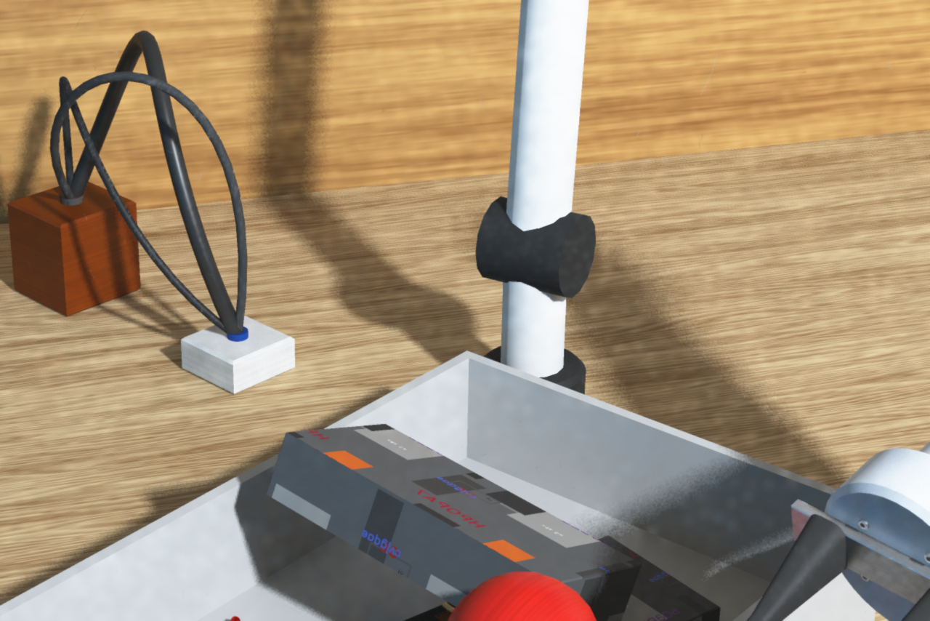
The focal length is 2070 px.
camera depth of the box at <439, 517>	1.07 m.
pixel <266, 353> depth estimate	1.43 m.
pixel <649, 504> depth from viewpoint	1.25 m.
viewer distance to pixel <67, 182>	1.53 m.
distance pixel <67, 182> to the box at <439, 517>	0.57 m.
nearer of pixel <267, 254> and pixel <548, 462>	Pixel <548, 462>.
depth at pixel <235, 318>	1.43 m.
